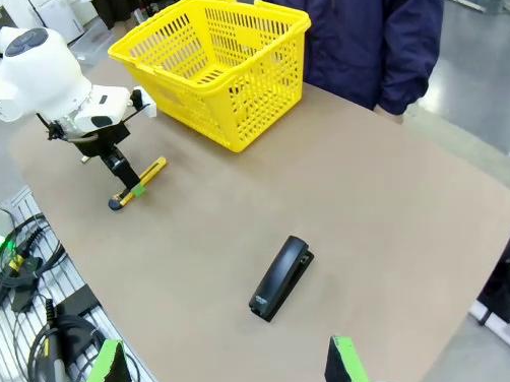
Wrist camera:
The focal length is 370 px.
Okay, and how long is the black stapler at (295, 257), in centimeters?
Roughly 11.7 cm at its longest.
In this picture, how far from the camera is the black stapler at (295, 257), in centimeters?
Roughly 48.3 cm from the viewpoint.
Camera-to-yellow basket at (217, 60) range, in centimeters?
Estimated at 83.0 cm.
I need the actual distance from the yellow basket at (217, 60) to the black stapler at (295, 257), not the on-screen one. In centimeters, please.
~57.8 cm
